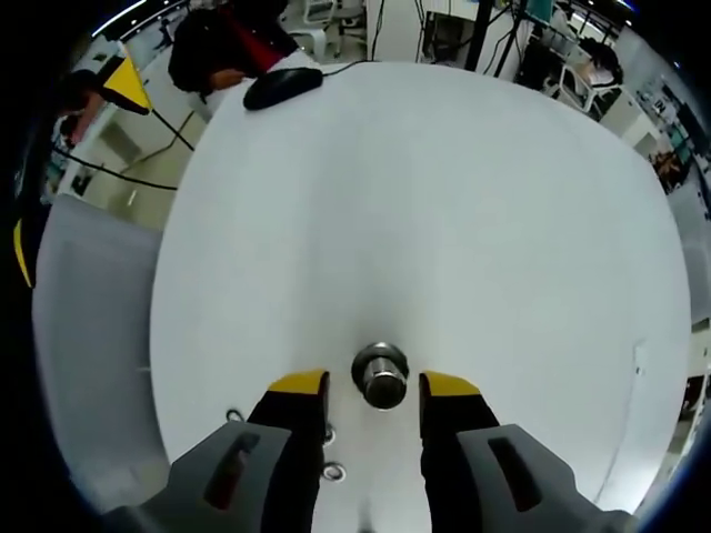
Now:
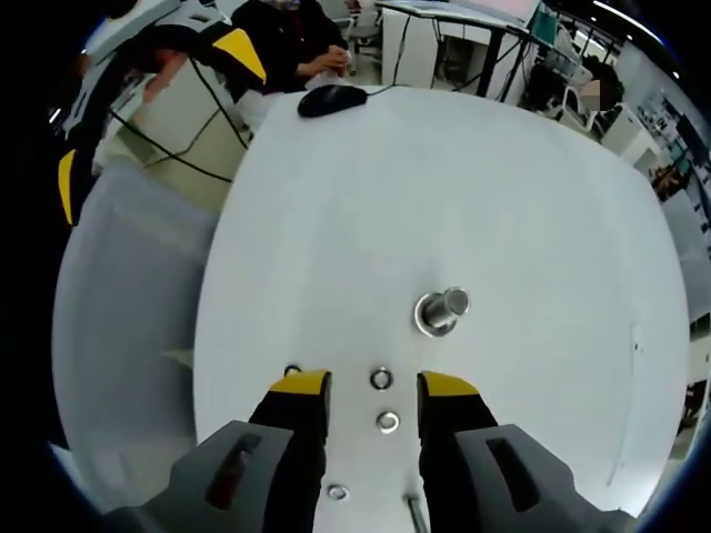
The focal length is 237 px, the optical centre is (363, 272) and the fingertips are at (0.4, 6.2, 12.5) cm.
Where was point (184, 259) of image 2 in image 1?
[136, 277]
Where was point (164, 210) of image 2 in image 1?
[110, 233]
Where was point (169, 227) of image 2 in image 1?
[117, 249]
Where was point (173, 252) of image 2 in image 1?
[124, 272]
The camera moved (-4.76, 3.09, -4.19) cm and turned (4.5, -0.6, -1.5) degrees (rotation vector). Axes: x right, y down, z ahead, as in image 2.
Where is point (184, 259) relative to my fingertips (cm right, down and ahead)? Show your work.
In image 1: (136, 277)
Lens distortion: too large to triangulate
Depth by eye: about 21.1 cm
Right of the camera: about -20.1 cm
Down from the camera: about -1.5 cm
Offset = (right, down, depth) - fingertips = (-20.1, -1.5, 21.1) - (0.4, 6.2, 12.5) = (-20.5, -7.7, 8.6) cm
If I closed now, would that point be between the fingertips? no
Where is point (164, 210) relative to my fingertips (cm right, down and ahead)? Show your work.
In image 1: (110, 233)
Lens distortion: too large to triangulate
Depth by eye: about 18.1 cm
Right of the camera: about -21.4 cm
Down from the camera: about -6.7 cm
Offset = (right, down, depth) - fingertips = (-21.4, -6.7, 18.1) - (0.4, 6.2, 12.5) = (-21.8, -12.9, 5.6) cm
If I closed now, would that point be between the fingertips? no
